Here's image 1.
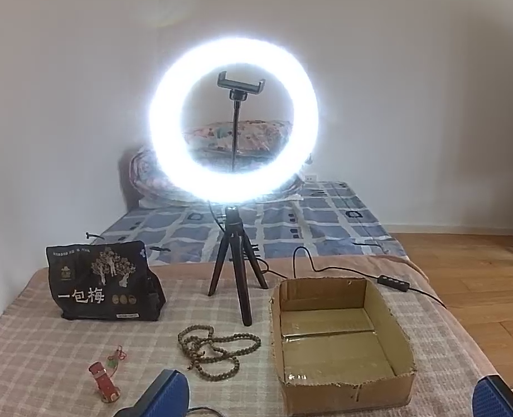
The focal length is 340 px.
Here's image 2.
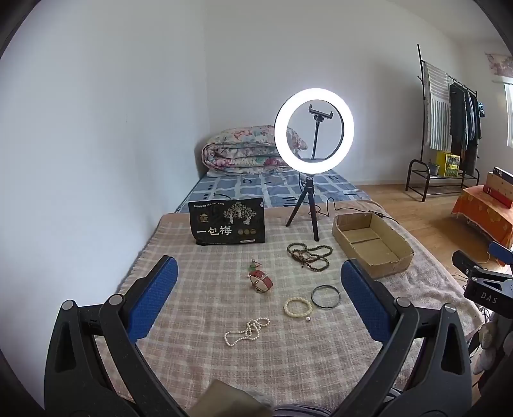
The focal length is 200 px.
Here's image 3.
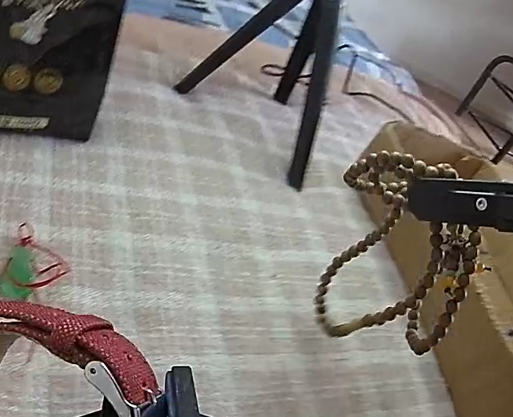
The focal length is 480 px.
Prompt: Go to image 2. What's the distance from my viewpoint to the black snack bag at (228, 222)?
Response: Approximately 2.0 feet.

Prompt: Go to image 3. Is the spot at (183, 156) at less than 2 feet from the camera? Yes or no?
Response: Yes

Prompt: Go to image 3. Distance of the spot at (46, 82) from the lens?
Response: It's 0.9 feet away.

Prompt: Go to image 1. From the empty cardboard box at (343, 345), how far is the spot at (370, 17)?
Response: I get 5.7 feet.

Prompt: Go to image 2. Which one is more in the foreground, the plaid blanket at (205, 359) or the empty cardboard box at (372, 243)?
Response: The plaid blanket is closer to the camera.

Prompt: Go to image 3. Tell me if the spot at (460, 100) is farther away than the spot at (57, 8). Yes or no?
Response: Yes

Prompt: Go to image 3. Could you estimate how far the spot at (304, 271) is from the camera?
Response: 1.1 feet, roughly.

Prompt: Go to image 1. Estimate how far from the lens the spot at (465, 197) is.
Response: It's about 6.0 feet away.

